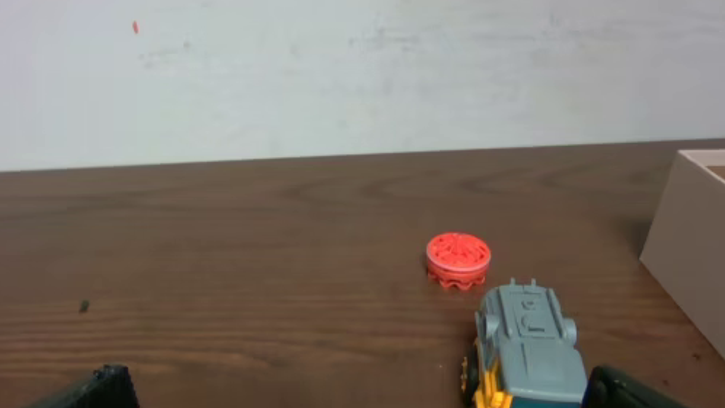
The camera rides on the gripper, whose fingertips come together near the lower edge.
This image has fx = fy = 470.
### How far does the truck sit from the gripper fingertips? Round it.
6 in

